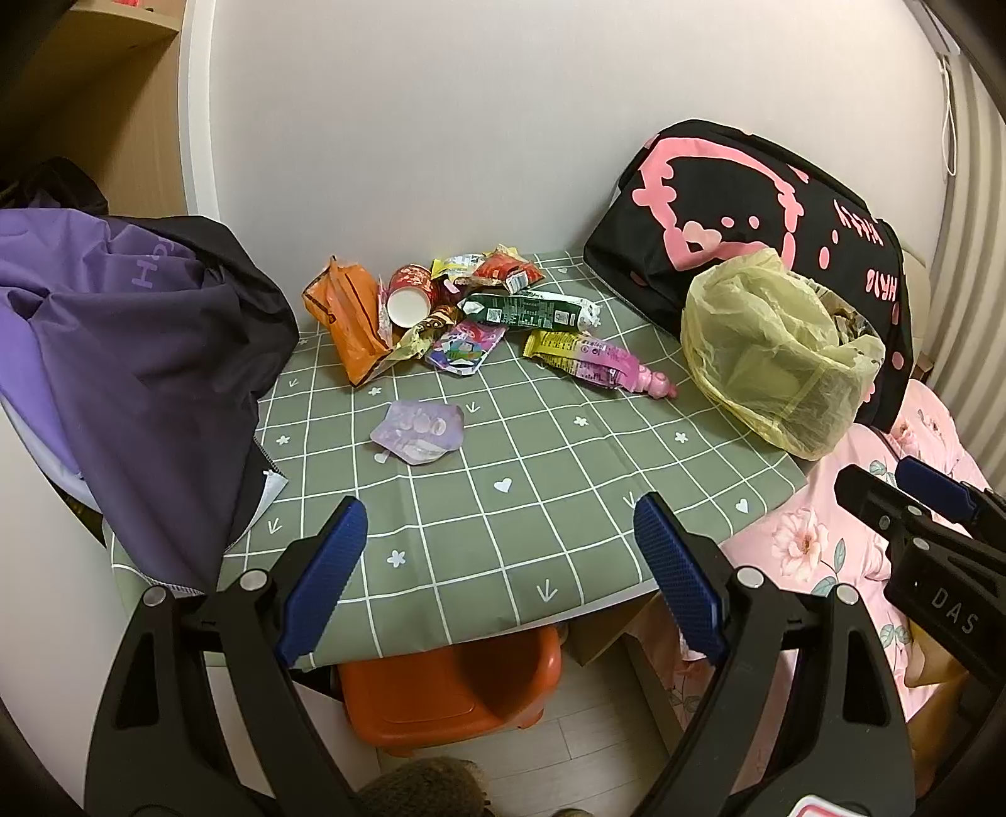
### When pixel columns are numbered from the left, which object has the smaller column index, the yellow-pink wrapper seen at column 591, row 362 or the red paper cup?
The red paper cup.

### To put the yellow bag seen at column 774, row 359 dead centre, is aiming the camera a bit more to the left the correct fix?
No.

